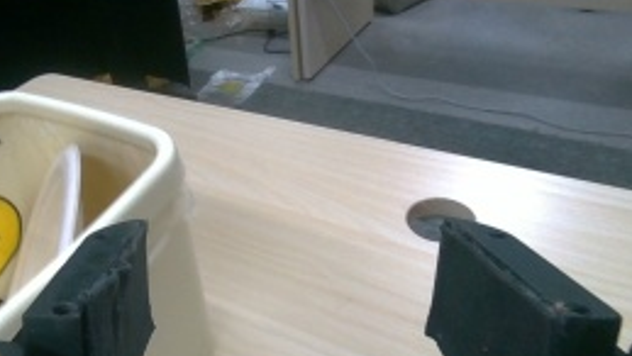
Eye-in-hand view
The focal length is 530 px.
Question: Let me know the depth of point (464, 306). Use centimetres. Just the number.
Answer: 9.1

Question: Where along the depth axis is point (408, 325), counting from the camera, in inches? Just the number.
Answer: 13.3

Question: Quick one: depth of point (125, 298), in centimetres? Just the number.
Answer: 8.0

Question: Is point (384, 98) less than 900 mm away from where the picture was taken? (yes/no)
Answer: no

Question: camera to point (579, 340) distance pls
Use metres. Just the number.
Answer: 0.071

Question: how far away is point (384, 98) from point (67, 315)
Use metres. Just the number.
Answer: 1.802

